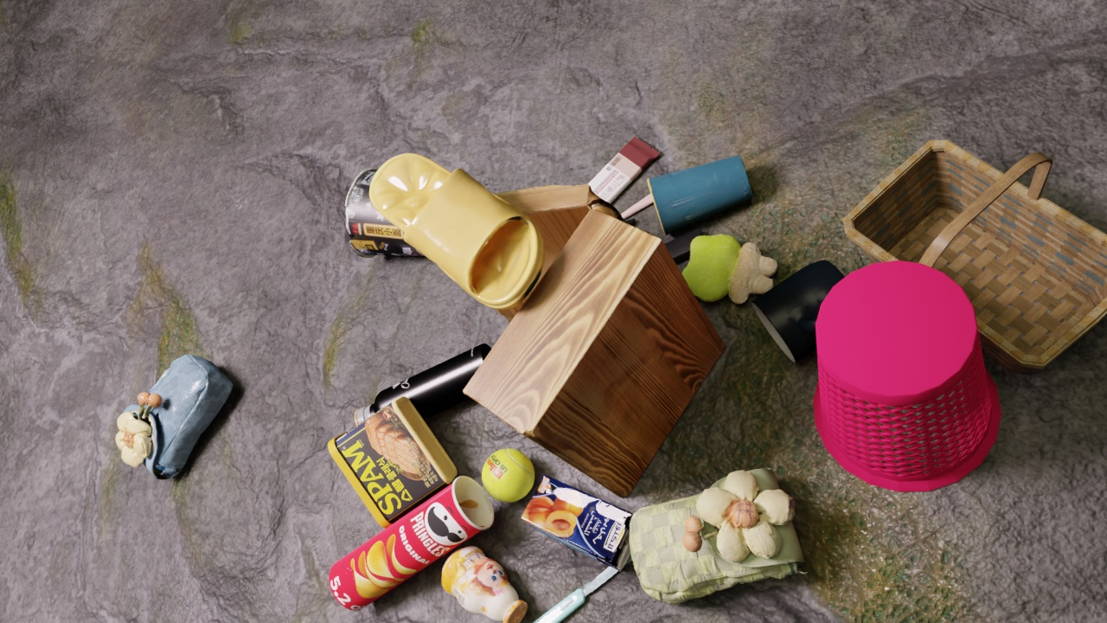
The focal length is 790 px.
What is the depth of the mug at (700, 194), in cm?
103.3
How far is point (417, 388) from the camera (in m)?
1.058
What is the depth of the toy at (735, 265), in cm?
98.5
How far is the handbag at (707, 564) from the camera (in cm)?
82.7
